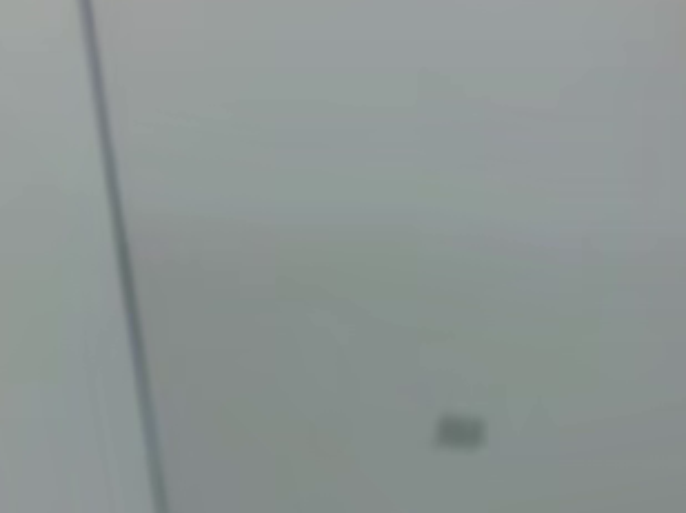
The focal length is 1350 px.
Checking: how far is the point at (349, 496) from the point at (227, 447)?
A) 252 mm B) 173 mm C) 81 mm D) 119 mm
C
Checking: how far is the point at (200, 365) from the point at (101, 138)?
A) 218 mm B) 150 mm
B
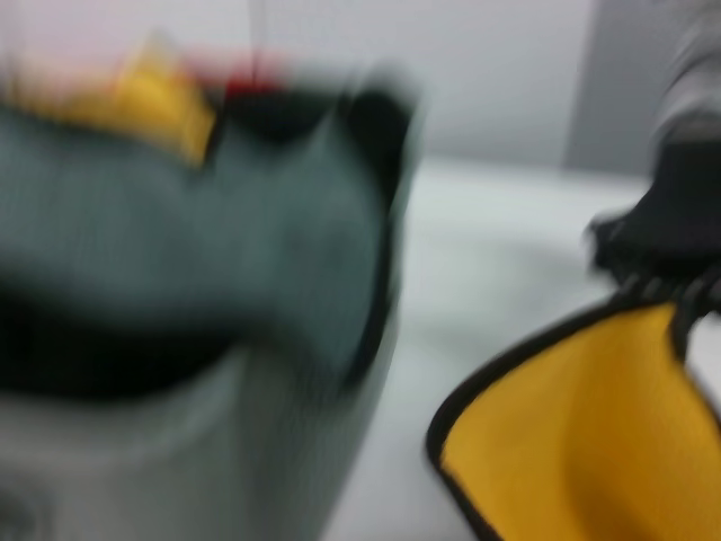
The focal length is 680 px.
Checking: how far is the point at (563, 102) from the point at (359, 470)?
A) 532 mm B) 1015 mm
A
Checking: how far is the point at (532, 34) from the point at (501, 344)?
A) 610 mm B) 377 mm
B
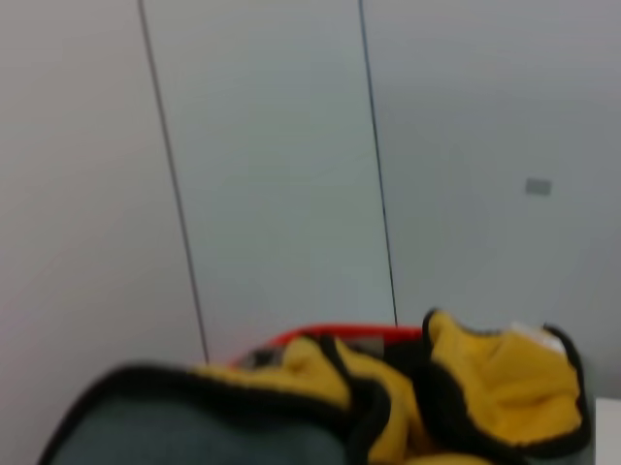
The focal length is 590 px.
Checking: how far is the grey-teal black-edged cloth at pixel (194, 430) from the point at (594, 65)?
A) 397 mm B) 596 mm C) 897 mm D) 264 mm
B
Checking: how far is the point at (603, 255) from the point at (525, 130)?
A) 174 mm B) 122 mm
A
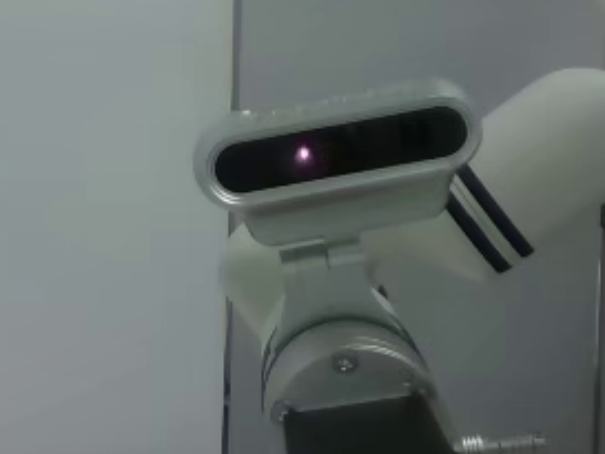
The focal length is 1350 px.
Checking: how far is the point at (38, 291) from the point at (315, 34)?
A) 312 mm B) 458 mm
A
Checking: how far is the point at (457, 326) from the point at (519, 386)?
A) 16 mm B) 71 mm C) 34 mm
B
